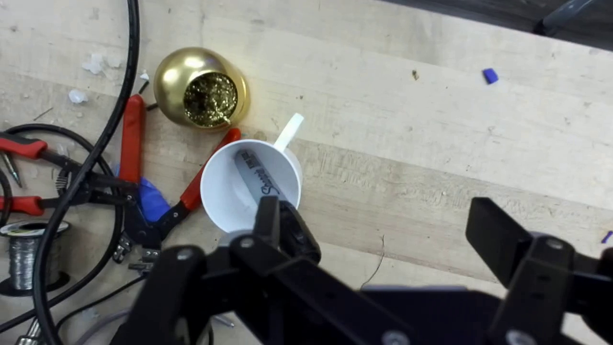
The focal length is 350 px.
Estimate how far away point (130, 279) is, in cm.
35.0
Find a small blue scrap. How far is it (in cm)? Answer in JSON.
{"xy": [489, 76], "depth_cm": 31.3}
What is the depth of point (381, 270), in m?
0.339
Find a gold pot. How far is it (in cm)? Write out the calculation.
Position in the image: (172, 91)
Edges: (154, 77), (249, 101)
Size in the image = √((249 − 154)² + (101 − 77)²) = 98 px
Actual size ≈ 7.9 cm
Distance from the camera = focal length × actual size / size in the image = 350 × 7.9 / 98 = 28.2 cm
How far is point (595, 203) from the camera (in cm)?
32.3
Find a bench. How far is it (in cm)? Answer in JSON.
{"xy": [383, 106], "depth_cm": 32.2}
